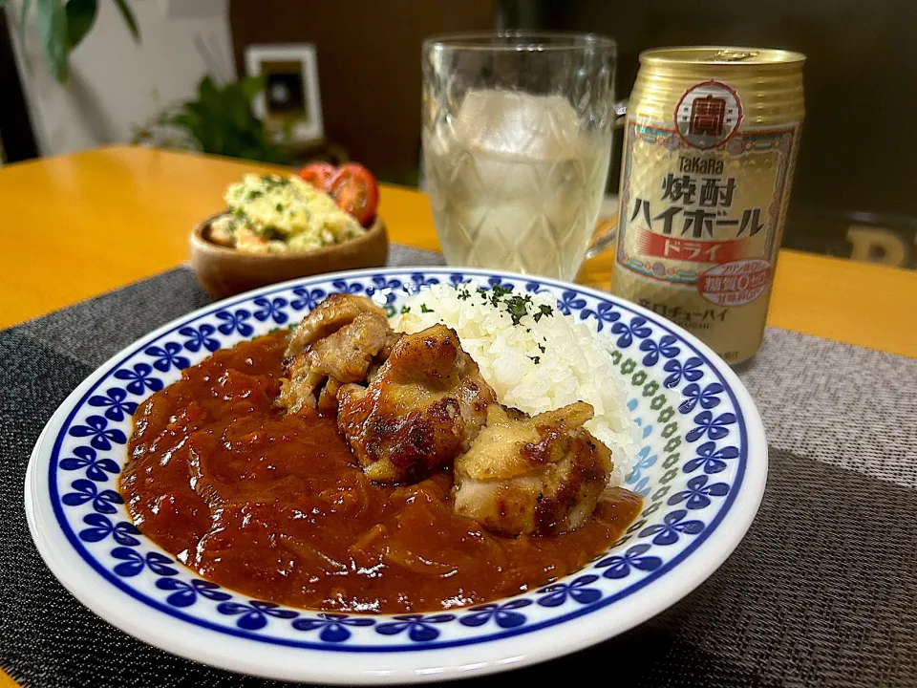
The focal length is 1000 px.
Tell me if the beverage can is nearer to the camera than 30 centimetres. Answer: no
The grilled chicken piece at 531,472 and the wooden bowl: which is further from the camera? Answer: the wooden bowl
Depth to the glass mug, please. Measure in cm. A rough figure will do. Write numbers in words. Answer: forty-six centimetres
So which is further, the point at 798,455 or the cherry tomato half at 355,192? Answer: the cherry tomato half at 355,192
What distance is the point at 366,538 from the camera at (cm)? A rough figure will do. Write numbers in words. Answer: thirty-one centimetres
